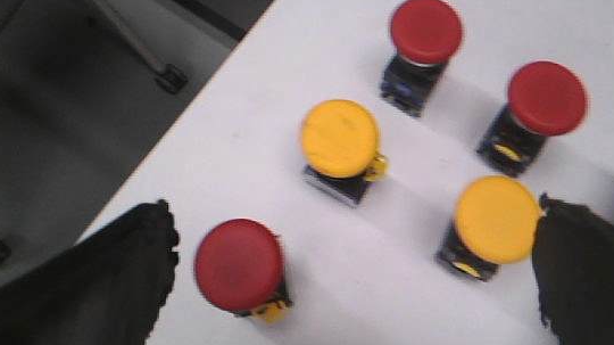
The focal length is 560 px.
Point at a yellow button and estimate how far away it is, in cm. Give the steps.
Location: (497, 211)
Opposite edges: (486, 258), (507, 178)
Apparent size = √((507 - 486)² + (258 - 178)²) = 83 px
Actual size ≈ 3.7 cm
Distance from the camera = focal length · actual size / apparent size = 560 · 3.7 / 83 = 25.0 cm
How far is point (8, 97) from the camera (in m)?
1.131
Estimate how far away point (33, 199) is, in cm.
104.7
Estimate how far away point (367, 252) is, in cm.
31.3
